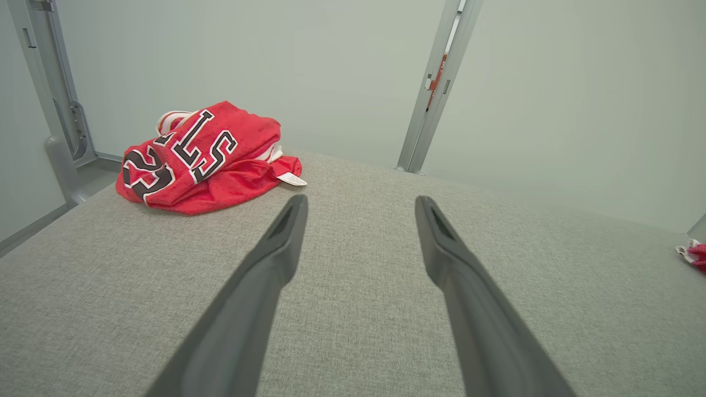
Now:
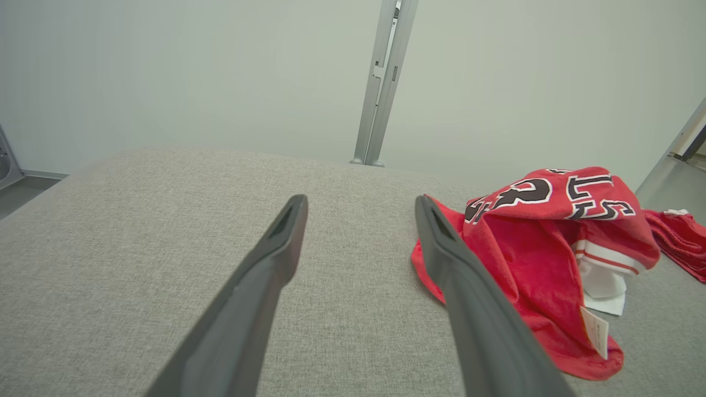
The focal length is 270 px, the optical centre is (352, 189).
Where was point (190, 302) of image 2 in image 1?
hidden
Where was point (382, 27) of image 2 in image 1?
[438, 42]
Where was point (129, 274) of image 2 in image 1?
[216, 250]
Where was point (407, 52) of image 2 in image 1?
[461, 66]
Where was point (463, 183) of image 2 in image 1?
[513, 199]
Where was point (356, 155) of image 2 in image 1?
[399, 164]
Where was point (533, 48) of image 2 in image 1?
[592, 69]
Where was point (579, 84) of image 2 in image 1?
[639, 108]
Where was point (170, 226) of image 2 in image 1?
[247, 212]
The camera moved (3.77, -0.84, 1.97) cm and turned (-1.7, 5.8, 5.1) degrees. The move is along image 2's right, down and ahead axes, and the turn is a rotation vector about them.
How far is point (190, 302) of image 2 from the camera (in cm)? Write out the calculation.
In image 1: hidden, so can't triangulate
Estimated depth ≈ 20.1 cm
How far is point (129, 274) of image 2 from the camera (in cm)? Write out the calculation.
In image 1: (216, 250)
Lens distortion: too large to triangulate
Estimated depth ≈ 21.1 cm
